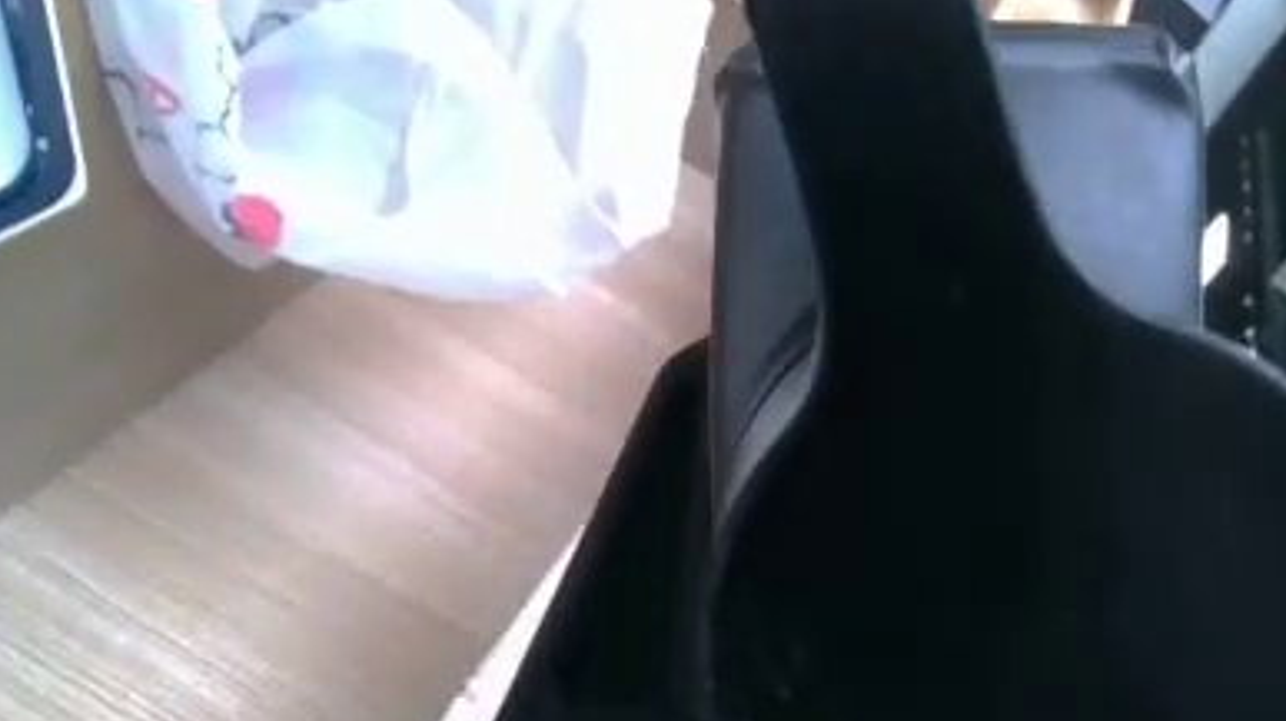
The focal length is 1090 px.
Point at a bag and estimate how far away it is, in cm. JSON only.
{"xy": [400, 4], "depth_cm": 51.3}
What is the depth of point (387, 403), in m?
0.611
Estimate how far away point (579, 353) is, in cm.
70.0
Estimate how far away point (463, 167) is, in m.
0.546
